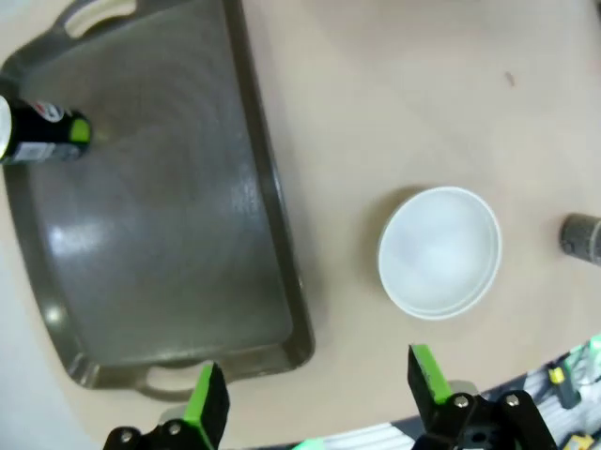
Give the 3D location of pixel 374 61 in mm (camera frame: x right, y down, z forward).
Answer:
(74, -156, 279)

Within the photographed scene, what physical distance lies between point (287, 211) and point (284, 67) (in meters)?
0.131

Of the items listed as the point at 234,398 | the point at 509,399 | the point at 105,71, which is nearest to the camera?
the point at 509,399

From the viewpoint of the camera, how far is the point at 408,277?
30.1cm

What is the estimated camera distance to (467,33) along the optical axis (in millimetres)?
269

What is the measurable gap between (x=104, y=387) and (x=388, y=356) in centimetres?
31.4

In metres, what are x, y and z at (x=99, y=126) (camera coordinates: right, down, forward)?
(-0.180, -0.099, 0.270)

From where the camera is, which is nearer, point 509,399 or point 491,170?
point 509,399

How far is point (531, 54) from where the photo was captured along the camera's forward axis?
27.1 centimetres

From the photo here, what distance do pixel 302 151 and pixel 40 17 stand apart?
1.062 ft

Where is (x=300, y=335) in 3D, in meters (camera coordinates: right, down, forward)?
(0.007, 0.096, 0.306)

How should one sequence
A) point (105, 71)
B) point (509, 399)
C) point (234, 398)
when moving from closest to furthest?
point (509, 399), point (105, 71), point (234, 398)

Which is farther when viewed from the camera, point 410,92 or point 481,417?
point 410,92

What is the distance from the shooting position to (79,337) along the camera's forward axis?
31.0cm

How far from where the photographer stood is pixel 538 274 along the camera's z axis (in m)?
0.312

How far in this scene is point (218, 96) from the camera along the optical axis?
0.274m

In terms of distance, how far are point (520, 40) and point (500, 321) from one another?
1.021 feet

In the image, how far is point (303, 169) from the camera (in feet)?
0.977

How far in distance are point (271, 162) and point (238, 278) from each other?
110mm

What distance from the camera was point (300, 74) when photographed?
283 millimetres

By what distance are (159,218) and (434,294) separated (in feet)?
0.871

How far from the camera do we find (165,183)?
0.286 m
